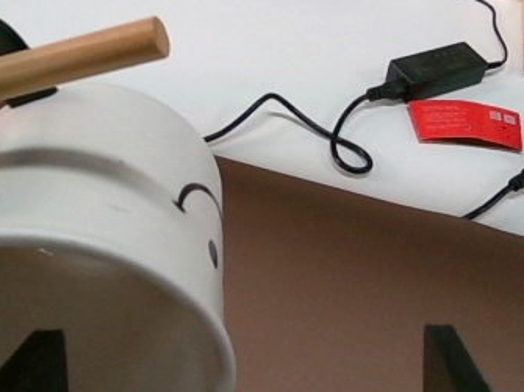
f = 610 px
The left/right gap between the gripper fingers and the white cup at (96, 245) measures 3 centimetres left.
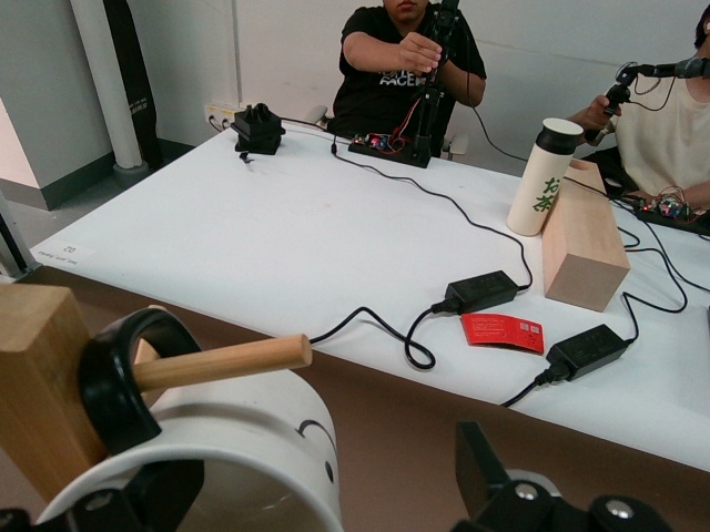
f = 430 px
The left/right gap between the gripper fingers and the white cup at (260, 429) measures 2 centimetres left.
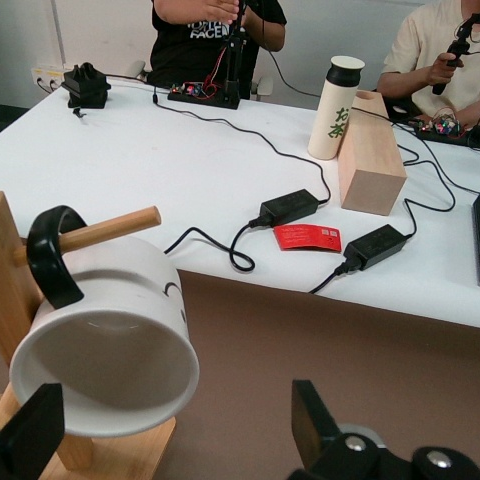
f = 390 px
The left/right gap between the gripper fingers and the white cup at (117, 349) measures 5 centimetres left.
